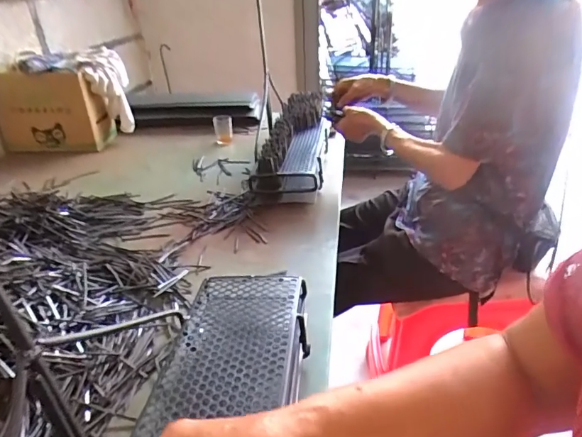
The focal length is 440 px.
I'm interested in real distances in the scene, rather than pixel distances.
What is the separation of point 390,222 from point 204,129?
67.2 cm

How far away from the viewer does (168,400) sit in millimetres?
562

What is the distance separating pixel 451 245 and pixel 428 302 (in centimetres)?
14.6

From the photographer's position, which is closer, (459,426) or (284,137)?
(459,426)

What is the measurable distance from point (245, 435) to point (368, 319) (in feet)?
4.177

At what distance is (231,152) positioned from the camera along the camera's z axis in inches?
58.23

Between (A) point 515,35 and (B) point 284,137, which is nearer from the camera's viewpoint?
(A) point 515,35

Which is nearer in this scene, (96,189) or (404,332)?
(404,332)

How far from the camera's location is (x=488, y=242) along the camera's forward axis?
860 millimetres

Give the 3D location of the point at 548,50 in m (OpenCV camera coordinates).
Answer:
(0.375, -0.246, 0.645)

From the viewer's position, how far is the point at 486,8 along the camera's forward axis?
0.657 meters

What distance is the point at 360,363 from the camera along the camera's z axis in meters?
1.407

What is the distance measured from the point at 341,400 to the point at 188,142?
47.54 inches

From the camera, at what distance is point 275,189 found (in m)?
0.990

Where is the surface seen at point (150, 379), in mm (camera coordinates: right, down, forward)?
(-185, 212, 581)

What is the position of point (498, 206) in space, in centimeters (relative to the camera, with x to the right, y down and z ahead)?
(38.1, -2.2, 81.2)

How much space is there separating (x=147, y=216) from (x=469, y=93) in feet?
2.349

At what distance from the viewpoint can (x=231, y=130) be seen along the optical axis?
1438 millimetres

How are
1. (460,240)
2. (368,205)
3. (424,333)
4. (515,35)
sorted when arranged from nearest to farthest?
(515,35) → (460,240) → (424,333) → (368,205)

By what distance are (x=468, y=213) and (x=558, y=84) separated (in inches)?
10.88

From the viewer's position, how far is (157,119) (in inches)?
59.39

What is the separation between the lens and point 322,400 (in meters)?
0.307

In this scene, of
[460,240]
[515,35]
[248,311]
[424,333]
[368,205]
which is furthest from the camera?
[368,205]
